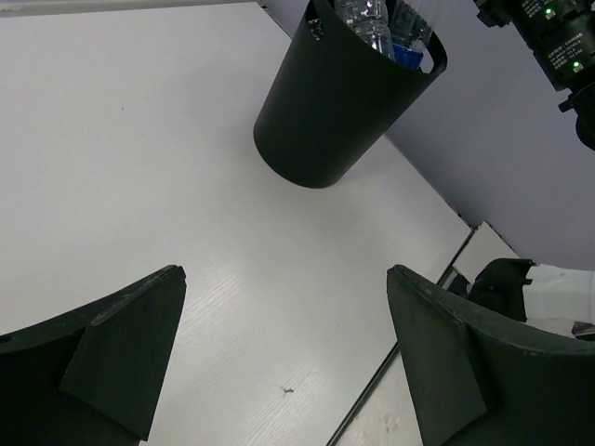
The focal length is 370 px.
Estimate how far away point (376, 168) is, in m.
0.710
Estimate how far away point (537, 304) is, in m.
0.452
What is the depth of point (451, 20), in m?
0.657
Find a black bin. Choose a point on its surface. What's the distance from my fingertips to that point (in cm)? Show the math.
Where the fingertips would meet: pixel (285, 268), depth ≈ 14.9 cm
Black bin: pixel (337, 95), depth ≈ 44.9 cm
Ahead = object depth − fingertip depth = 44.9 − 14.9 = 30.0 cm
Right of the fingertips ≈ 5.3 cm
Down from the fingertips ≈ -18.1 cm
Straight-line distance = √(ahead² + right² + down²) = √(30.0² + 5.3² + (-18.1)²) = 35.4 cm
